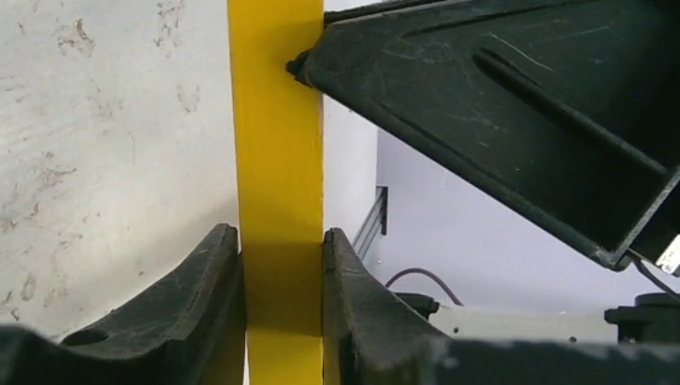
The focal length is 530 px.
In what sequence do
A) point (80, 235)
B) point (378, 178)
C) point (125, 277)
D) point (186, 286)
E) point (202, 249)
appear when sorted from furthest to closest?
1. point (378, 178)
2. point (125, 277)
3. point (80, 235)
4. point (202, 249)
5. point (186, 286)

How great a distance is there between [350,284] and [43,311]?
178mm

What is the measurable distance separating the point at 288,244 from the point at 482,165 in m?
0.047

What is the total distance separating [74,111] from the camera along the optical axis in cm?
21.9

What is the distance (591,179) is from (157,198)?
0.225 meters

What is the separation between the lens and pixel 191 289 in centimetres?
9.4

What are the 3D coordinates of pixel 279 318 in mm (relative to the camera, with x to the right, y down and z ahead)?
(-15, 31, 131)

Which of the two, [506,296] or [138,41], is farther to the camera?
[506,296]

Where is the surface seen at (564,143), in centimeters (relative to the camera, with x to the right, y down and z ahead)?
(5.1, -1.1, 12.4)

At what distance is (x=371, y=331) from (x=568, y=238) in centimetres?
6.4

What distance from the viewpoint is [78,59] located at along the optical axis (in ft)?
0.710

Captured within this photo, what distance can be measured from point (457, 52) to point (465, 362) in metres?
0.089

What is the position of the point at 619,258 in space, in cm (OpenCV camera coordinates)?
(6.6, 1.6, 13.2)

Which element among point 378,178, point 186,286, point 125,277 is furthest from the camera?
point 378,178

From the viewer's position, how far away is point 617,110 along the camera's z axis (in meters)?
0.123

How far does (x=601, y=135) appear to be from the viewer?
120 mm

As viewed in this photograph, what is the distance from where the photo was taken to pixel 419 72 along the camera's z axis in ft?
0.363

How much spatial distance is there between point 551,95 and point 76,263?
0.209 m

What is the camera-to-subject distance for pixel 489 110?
0.384 ft

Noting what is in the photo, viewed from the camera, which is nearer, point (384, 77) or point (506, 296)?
point (384, 77)

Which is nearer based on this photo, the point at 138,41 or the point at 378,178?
the point at 138,41

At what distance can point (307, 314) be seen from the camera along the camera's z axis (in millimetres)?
131

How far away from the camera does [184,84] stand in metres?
0.299
